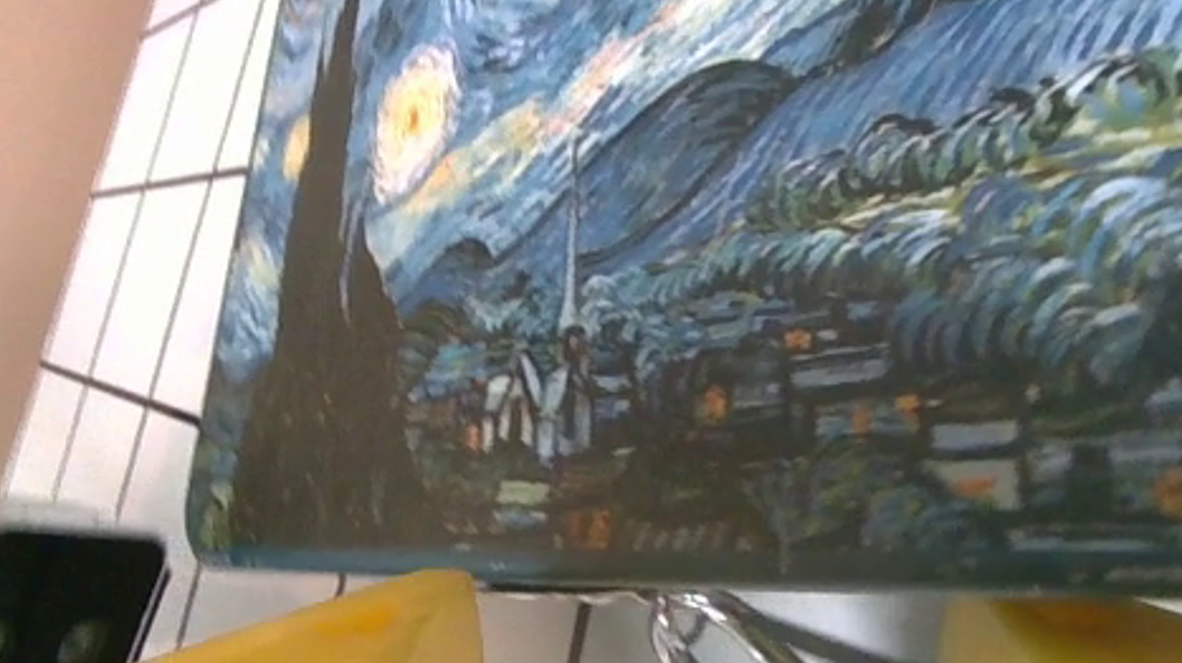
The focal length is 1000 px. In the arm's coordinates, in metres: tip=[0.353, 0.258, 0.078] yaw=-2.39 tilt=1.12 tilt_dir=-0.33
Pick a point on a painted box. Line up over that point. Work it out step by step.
Painted box: pixel (871, 92)
Going straight down, the gripper lands at: (709, 617)
Gap right in the image ≈ 0.031 m
Gap up in the image ≈ 0.038 m
Image right, in the arm's axes = (cos(yaw), sin(yaw)) = (cos(-2.39), sin(-2.39)) = (-0.731, -0.683)
Image up, in the arm's axes = (-sin(yaw), cos(yaw)) = (0.683, -0.731)
Move = gap right × image right + gap up × image up = 0.031 × (-0.731, -0.683) + 0.038 × (0.683, -0.731) = (0.003, -0.049) m
Goal = tip + move = (0.353, 0.258) + (0.003, -0.049) = (0.356, 0.209) m
Distance to move = √(0.003² + (-0.049)²) = 0.049 m
Lined up to begin with (within 0.02 m)? 0.049 ≥ 0.02, so no
